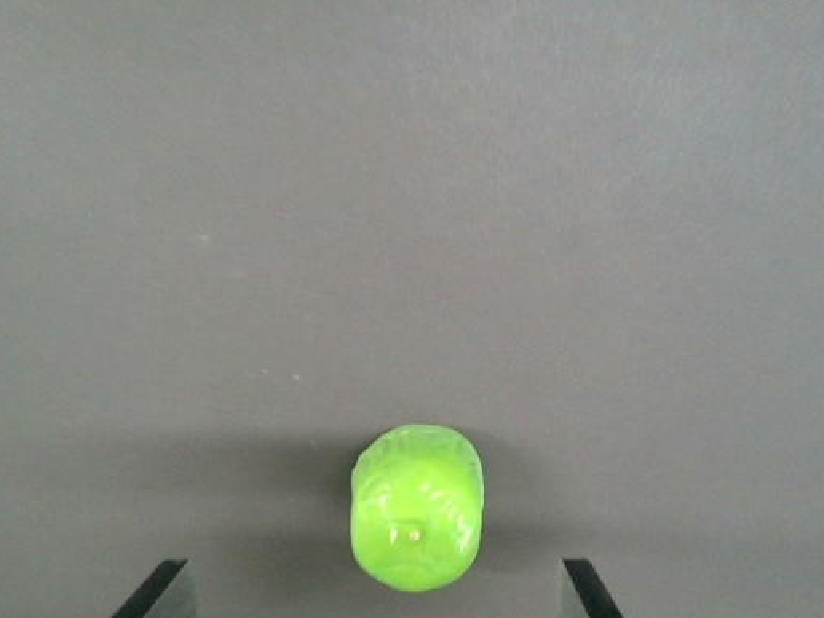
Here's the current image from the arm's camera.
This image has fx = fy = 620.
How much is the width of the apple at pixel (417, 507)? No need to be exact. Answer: Maybe 6 cm.
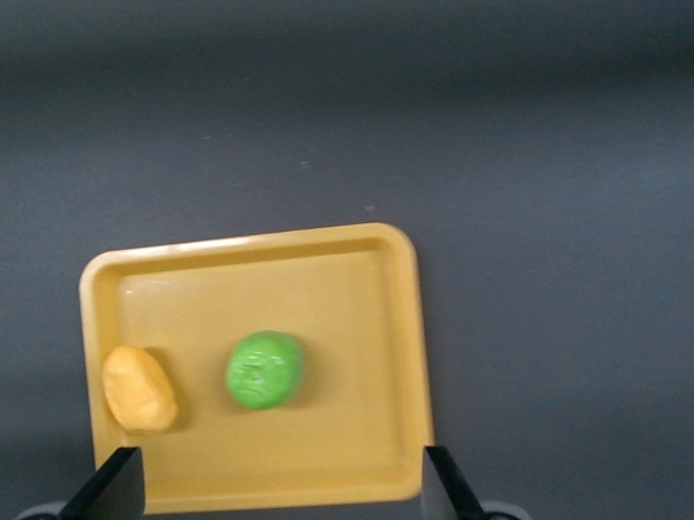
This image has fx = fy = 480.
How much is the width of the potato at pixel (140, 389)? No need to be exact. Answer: Maybe 7 cm.
